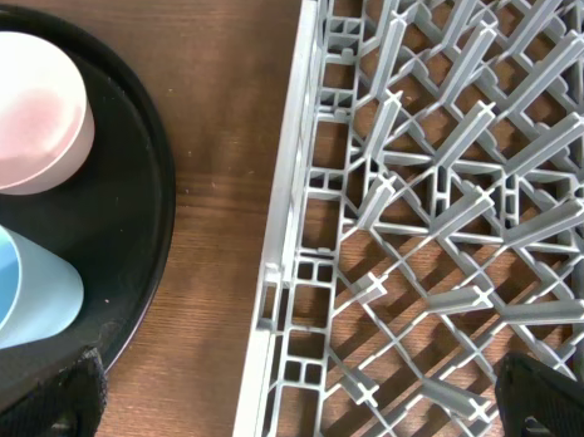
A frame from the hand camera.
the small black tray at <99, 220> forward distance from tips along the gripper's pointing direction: 0.211 meters
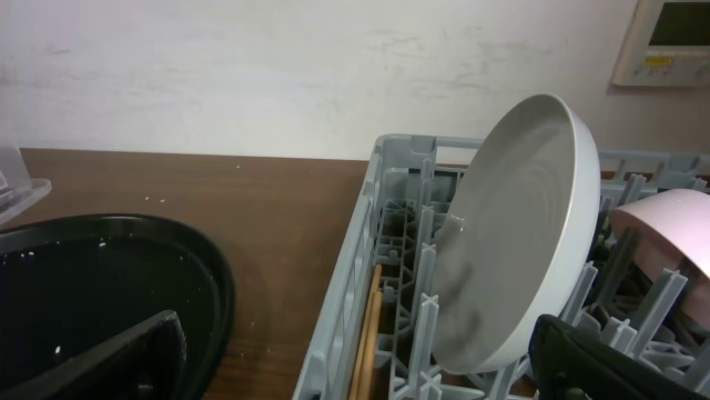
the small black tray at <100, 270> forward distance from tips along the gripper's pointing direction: 0.233 meters
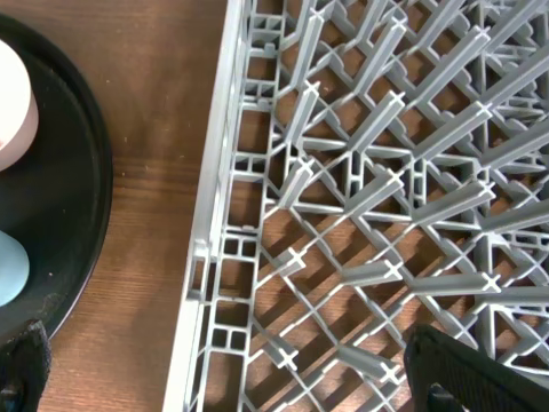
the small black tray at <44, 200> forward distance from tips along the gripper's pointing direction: 0.212 meters
